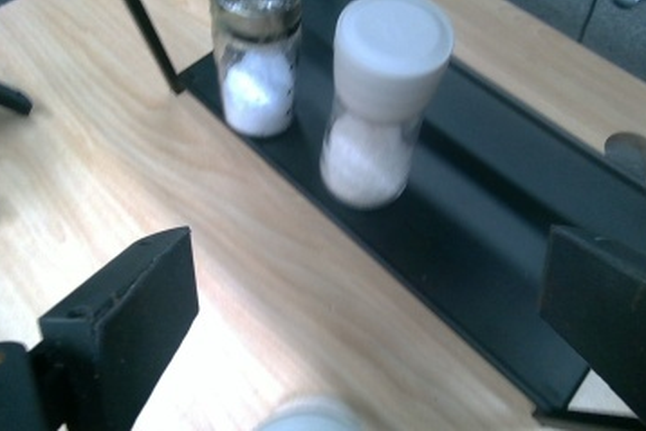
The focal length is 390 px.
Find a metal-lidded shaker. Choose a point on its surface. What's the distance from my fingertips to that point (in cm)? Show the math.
Where the fingertips would meet: pixel (360, 237), depth: about 11.2 cm
Metal-lidded shaker: pixel (257, 65), depth: about 26.9 cm
Forward = object depth - fingertip depth = 26.9 - 11.2 = 15.7 cm
Right of the fingertips: about -5.9 cm
Down from the fingertips: about -10.9 cm
Distance = sqrt(forward^2 + right^2 + down^2) = sqrt(15.7^2 + (-5.9)^2 + (-10.9)^2) = 20.0 cm
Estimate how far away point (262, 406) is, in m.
0.255
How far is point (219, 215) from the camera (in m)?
0.308
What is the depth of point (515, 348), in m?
0.264
